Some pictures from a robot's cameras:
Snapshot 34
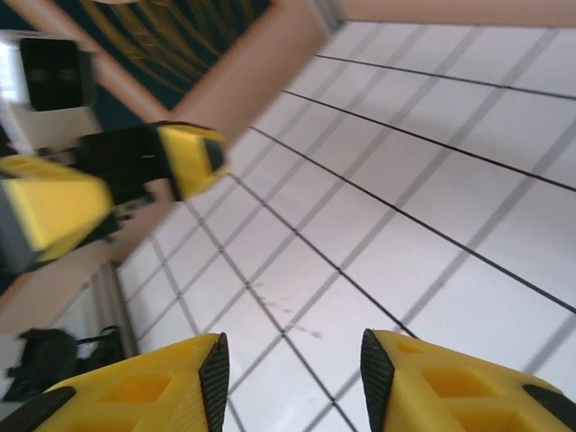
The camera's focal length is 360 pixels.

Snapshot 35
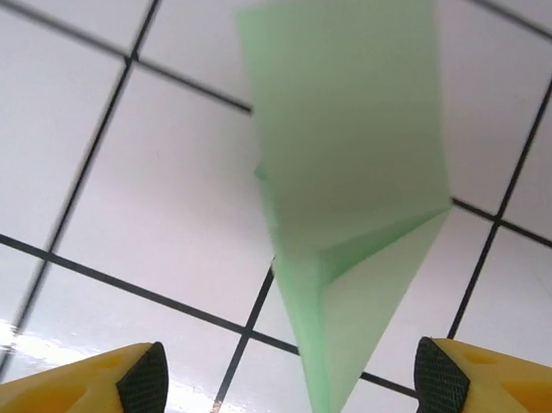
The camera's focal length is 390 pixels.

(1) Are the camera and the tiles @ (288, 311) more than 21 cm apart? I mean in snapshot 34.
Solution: Yes.
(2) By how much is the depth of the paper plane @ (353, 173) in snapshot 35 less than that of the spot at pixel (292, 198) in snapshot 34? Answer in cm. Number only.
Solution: 34.4
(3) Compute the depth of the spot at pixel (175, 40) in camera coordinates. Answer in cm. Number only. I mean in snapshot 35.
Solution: 18.8
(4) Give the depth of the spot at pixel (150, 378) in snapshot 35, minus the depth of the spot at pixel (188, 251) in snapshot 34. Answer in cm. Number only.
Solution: -53.7
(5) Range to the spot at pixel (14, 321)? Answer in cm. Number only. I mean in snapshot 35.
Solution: 18.2
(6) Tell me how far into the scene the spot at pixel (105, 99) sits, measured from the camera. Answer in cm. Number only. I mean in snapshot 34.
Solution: 63.9
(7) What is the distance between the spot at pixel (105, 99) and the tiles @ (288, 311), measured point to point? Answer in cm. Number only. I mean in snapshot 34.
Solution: 51.0
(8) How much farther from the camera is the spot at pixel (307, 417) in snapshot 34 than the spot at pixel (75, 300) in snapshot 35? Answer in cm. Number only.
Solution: 16.9
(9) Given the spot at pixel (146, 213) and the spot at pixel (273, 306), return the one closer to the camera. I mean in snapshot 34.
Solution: spot at pixel (273, 306)
